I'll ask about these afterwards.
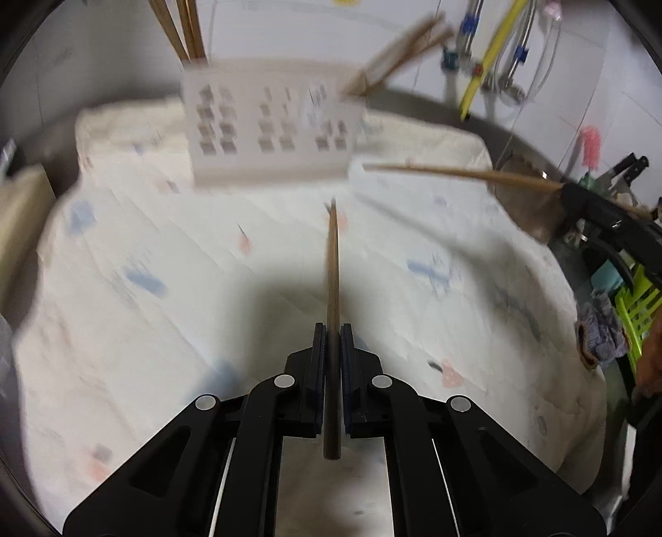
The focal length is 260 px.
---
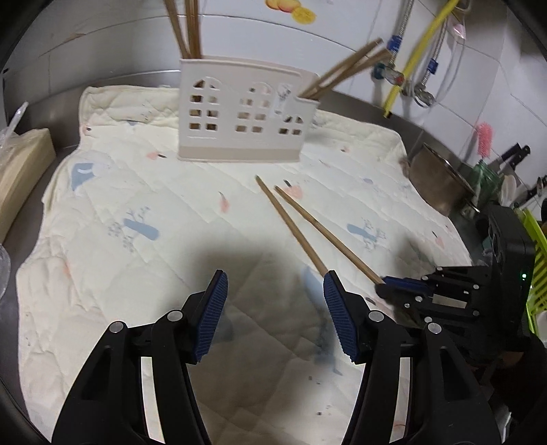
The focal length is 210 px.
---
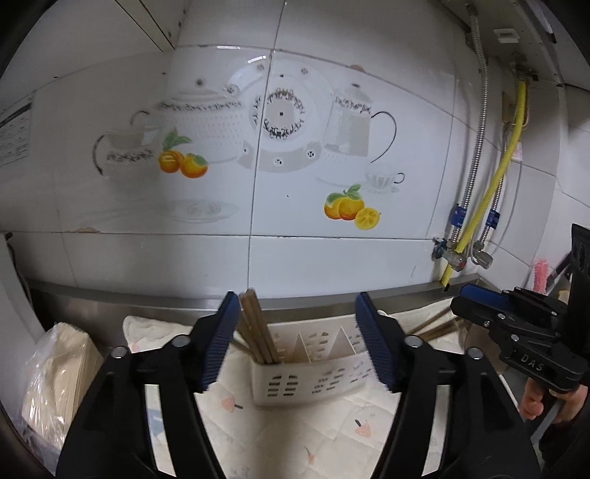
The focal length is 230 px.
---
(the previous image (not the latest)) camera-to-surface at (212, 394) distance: 10.2 cm
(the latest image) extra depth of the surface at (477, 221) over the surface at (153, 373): 31.8 cm
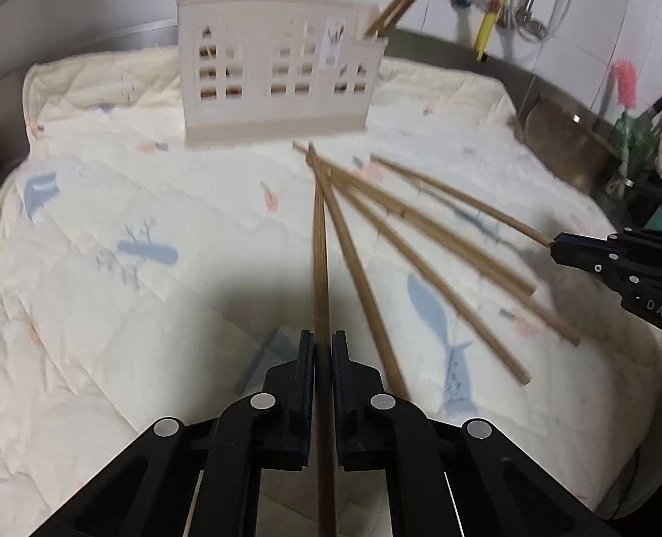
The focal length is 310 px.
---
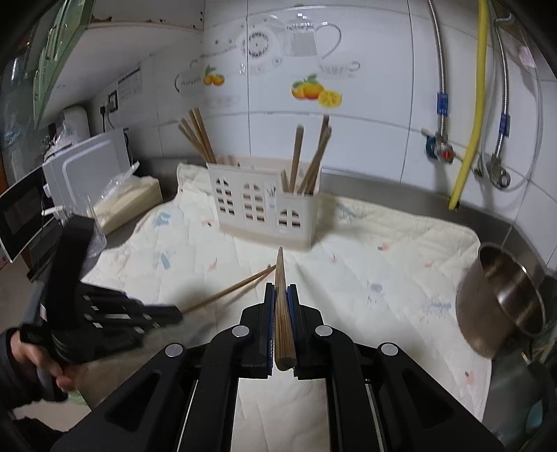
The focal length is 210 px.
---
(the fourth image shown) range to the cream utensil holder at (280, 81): 23.2 cm
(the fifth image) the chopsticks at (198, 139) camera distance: 32.0 cm
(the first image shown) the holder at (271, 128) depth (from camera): 22.0 cm
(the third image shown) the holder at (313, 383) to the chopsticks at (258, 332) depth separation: 6.8 cm
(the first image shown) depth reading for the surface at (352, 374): 8.2 cm
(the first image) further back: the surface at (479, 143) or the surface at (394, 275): the surface at (479, 143)
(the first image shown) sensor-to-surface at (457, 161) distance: 42.6 cm
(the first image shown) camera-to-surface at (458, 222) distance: 30.2 cm
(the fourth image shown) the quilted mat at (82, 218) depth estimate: 17.8 cm
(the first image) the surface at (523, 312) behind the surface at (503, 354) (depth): 3.8 cm
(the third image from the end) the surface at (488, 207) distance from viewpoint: 38.7 cm
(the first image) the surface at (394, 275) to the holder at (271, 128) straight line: 18.4 cm
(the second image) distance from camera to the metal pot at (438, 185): 33.6 cm
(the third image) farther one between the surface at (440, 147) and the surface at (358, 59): the surface at (440, 147)
